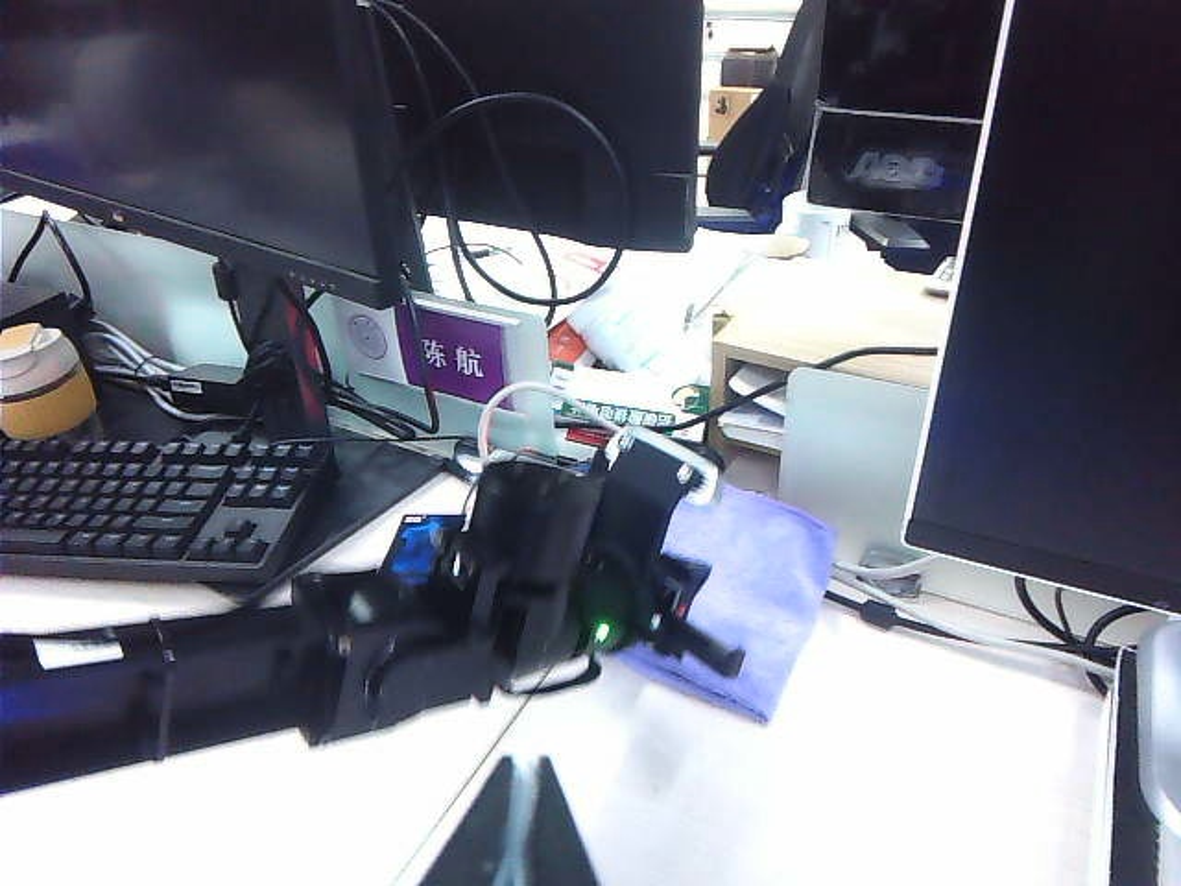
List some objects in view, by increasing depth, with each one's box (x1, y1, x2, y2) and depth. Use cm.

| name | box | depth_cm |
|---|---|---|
| black computer monitor | [906, 0, 1181, 613] | 34.7 |
| black desk mat | [1109, 652, 1159, 886] | 38.5 |
| black computer monitor | [0, 0, 419, 306] | 46.5 |
| black computer monitor | [808, 0, 1004, 223] | 61.4 |
| black computer monitor | [384, 0, 703, 251] | 63.8 |
| black keyboard | [0, 439, 334, 583] | 65.9 |
| purple name plate | [397, 306, 506, 402] | 69.6 |
| yellow cup | [0, 323, 96, 439] | 73.6 |
| cardboard box | [722, 48, 779, 89] | 365.4 |

